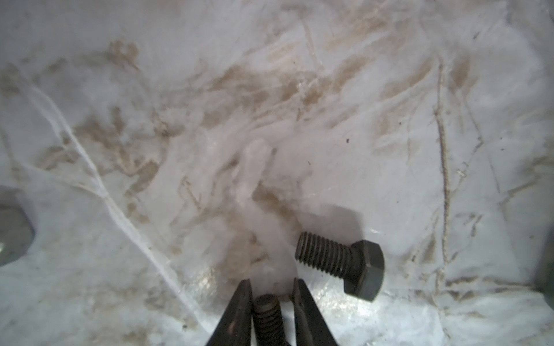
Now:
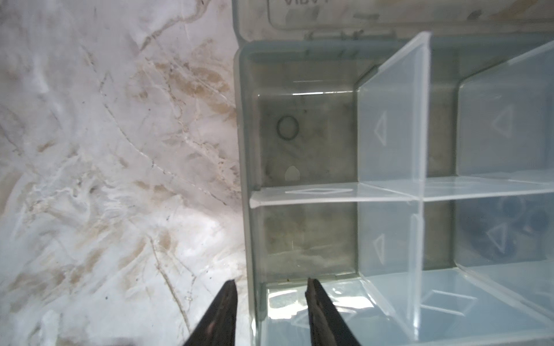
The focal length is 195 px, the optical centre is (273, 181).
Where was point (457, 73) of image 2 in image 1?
out of view
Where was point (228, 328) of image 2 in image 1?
on the gripper
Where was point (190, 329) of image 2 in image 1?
[446, 222]
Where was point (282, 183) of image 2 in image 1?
out of view
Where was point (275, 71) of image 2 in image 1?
out of view
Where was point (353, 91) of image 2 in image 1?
out of view
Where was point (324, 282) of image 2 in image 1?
out of view
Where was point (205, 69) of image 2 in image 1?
out of view
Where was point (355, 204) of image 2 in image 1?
out of view
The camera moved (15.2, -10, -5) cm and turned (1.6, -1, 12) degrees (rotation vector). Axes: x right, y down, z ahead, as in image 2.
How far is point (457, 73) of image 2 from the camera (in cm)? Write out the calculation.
In image 1: out of view, so can't triangulate
Depth: about 13.5 cm
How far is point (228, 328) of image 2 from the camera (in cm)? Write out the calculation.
In image 1: it moves with the camera, so can't triangulate
Depth: about 7.8 cm
